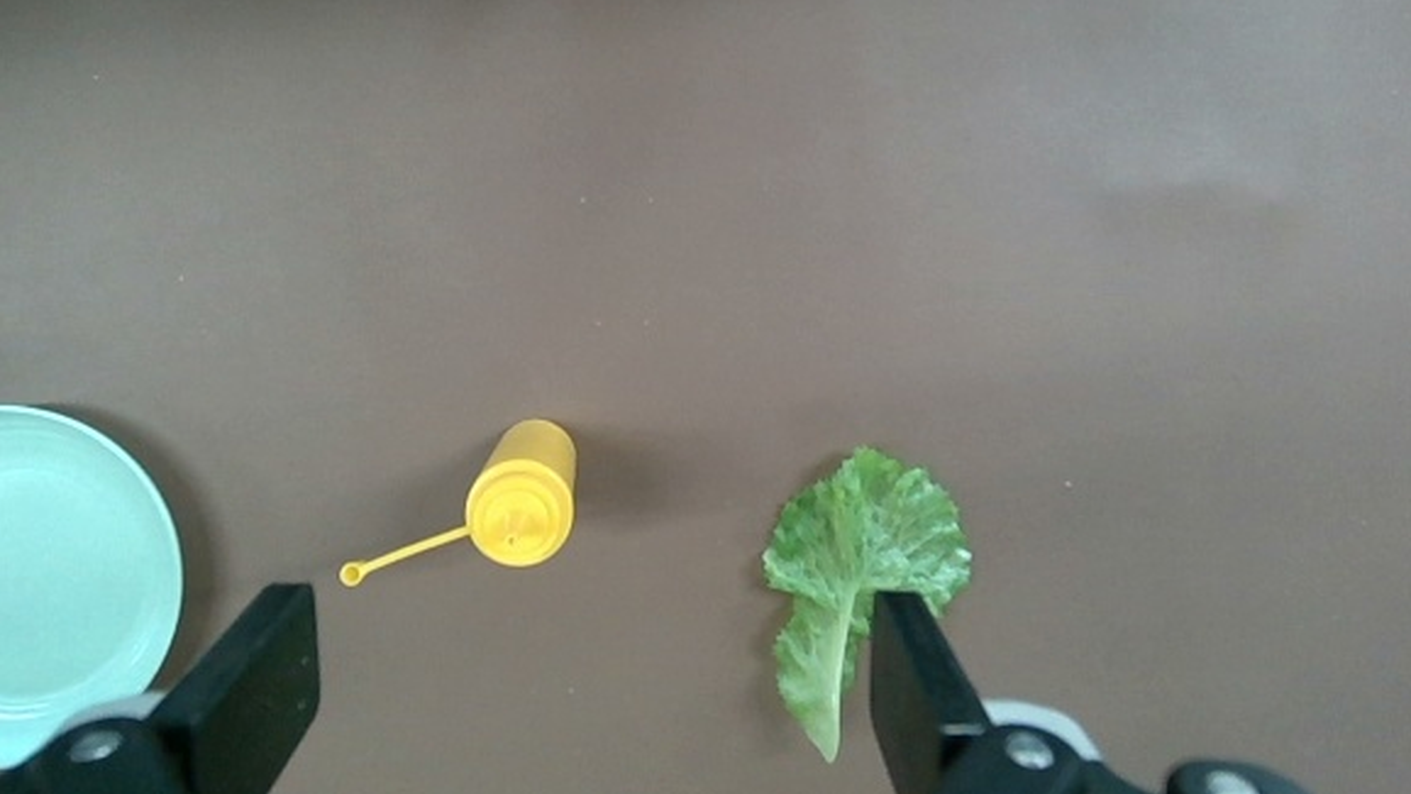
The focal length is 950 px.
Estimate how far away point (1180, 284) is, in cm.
58.9
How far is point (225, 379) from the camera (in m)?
0.551
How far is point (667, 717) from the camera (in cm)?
56.4
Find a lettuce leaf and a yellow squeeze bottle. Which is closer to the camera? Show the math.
Lettuce leaf: at (872, 526), depth ≈ 55.8 cm
Yellow squeeze bottle: at (521, 497), depth ≈ 41.2 cm
Depths: 41.2 < 55.8
Closer: yellow squeeze bottle
